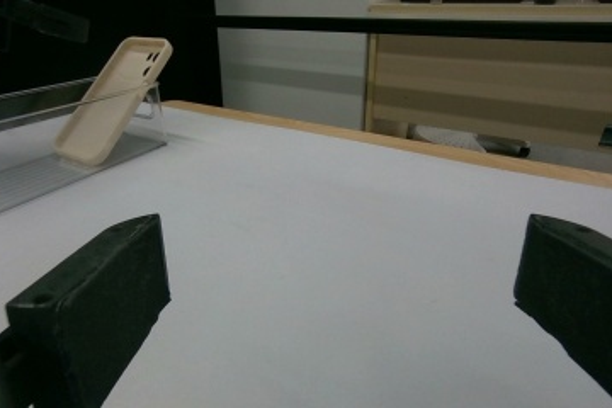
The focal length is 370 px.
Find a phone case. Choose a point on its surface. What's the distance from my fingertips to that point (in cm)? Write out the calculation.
Where the fingertips would meet: at (336, 225), depth ≈ 11.2 cm
Phone case: at (90, 131), depth ≈ 40.1 cm
Ahead = object depth - fingertip depth = 40.1 - 11.2 = 28.9 cm
Right of the fingertips ≈ -24.4 cm
Down from the fingertips ≈ -8.5 cm
Total distance = √(ahead² + right² + down²) = √(28.9² + (-24.4)² + (-8.5)²) = 38.8 cm
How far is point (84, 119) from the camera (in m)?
0.40
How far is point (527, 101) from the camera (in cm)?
123.6
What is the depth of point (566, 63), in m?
1.13
